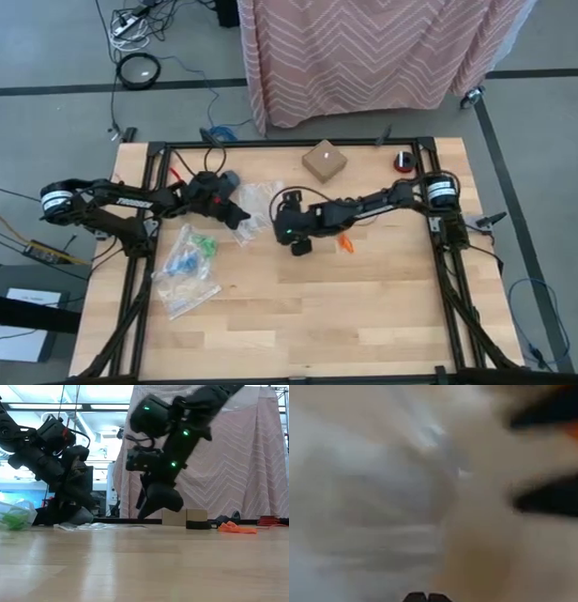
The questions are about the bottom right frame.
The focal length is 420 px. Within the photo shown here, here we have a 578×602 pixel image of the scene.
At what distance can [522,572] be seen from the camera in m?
0.237

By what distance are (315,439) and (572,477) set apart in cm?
12.4

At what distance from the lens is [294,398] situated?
160 mm

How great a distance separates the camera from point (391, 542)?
0.567 feet

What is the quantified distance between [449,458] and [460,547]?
0.047 metres

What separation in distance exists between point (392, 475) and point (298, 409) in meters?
0.049

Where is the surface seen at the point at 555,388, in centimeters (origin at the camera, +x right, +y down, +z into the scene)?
(4.8, -4.2, 18.0)

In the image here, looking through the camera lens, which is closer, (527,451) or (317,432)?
(317,432)

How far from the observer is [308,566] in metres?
0.140

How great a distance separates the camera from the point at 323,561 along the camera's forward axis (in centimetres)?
14.6

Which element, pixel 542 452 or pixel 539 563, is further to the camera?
pixel 542 452

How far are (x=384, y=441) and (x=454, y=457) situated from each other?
0.047 metres

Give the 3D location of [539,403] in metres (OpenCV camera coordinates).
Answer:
(0.042, -0.035, 0.178)

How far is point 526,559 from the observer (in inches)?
9.56

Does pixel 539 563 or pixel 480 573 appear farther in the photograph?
pixel 539 563

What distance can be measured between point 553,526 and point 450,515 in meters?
0.101

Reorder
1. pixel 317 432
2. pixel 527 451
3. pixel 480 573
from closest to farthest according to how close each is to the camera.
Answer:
pixel 317 432 < pixel 480 573 < pixel 527 451

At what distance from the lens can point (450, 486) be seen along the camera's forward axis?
21.3 cm

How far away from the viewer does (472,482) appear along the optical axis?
22.8 centimetres

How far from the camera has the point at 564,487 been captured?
20.9cm

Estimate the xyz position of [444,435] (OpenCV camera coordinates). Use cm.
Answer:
(0.5, -2.9, 22.2)

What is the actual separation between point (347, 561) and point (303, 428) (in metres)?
0.052

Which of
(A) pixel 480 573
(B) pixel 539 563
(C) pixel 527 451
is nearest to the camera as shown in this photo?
(A) pixel 480 573
